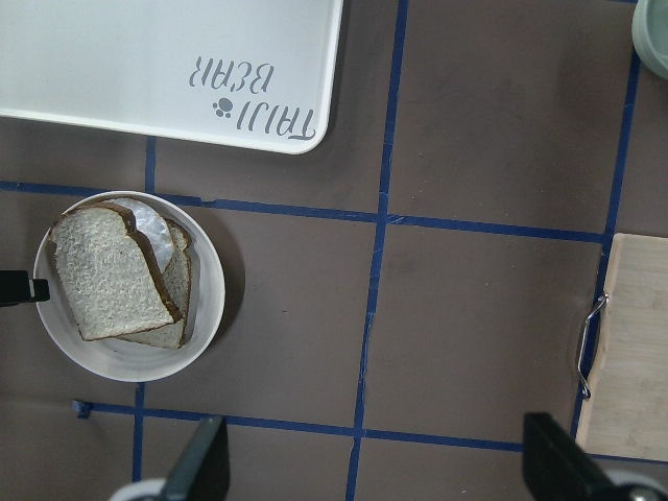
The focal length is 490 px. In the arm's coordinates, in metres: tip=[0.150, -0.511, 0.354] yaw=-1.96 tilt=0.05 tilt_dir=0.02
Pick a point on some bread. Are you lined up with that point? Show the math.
Bread: at (117, 294)
Spot straight below the gripper: (354, 281)
Gap right in the picture ≈ -0.238 m
Gap up in the picture ≈ -0.004 m
Picture right, in the arm's axes = (cos(yaw), sin(yaw)) = (cos(-1.96), sin(-1.96)) = (-0.379, -0.925)
Picture up, in the arm's axes = (-sin(yaw), cos(yaw)) = (0.925, -0.379)
Move = gap right × picture right + gap up × picture up = -0.238 × (-0.379, -0.925) + (-0.004) × (0.925, -0.379) = (0.087, 0.222) m
Target = tip + move = (0.150, -0.511) + (0.087, 0.222) = (0.237, -0.289) m
Length of the move = √(0.087² + 0.222²) = 0.238 m
Lined up (within 0.02 m)? 0.238 ≥ 0.02, so no
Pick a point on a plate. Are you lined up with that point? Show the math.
Plate: at (115, 359)
Spot straight below the gripper: (354, 281)
Gap right in the picture ≈ -0.261 m
Gap up in the picture ≈ -0.080 m
Picture right, in the arm's axes = (cos(yaw), sin(yaw)) = (cos(-1.96), sin(-1.96)) = (-0.379, -0.925)
Picture up, in the arm's axes = (-sin(yaw), cos(yaw)) = (0.925, -0.379)
Move = gap right × picture right + gap up × picture up = -0.261 × (-0.379, -0.925) + (-0.080) × (0.925, -0.379) = (0.025, 0.272) m
Target = tip + move = (0.150, -0.511) + (0.025, 0.272) = (0.175, -0.239) m
Length of the move = √(0.025² + 0.272²) = 0.273 m
Lined up (within 0.02 m)? 0.273 ≥ 0.02, so no
